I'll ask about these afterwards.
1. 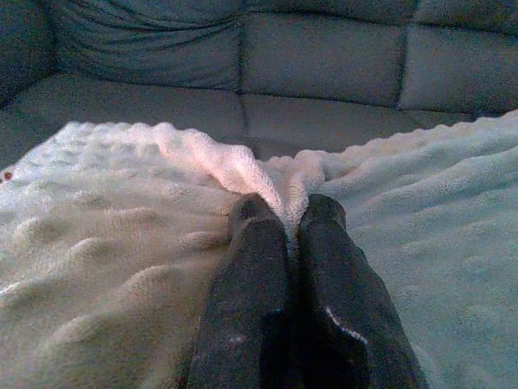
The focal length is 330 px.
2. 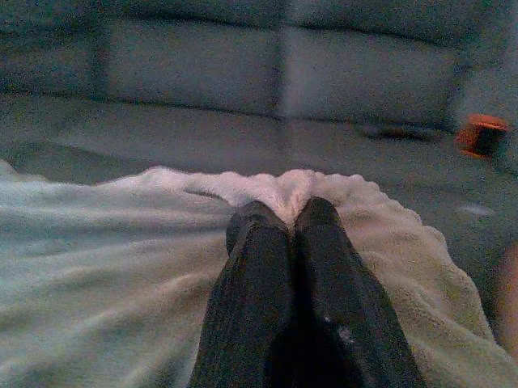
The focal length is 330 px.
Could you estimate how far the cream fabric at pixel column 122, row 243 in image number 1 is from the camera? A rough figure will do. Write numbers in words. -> Nine centimetres.
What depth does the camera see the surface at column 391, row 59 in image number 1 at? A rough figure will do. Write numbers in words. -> One hundred six centimetres.
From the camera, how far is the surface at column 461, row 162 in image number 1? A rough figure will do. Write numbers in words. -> Thirteen centimetres.
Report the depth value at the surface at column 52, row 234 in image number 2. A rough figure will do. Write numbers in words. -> Eleven centimetres.
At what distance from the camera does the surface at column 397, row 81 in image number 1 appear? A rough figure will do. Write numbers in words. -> One hundred eight centimetres.
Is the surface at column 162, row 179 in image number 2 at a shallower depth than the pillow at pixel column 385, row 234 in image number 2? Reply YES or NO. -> NO.
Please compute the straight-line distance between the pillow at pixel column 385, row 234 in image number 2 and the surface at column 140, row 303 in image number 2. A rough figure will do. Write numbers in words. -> Eight centimetres.
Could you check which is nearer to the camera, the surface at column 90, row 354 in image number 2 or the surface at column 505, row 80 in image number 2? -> The surface at column 90, row 354 in image number 2.
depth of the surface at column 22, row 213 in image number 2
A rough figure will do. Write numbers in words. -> Eleven centimetres.
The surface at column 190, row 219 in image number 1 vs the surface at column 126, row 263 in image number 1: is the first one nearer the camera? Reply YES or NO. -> NO.
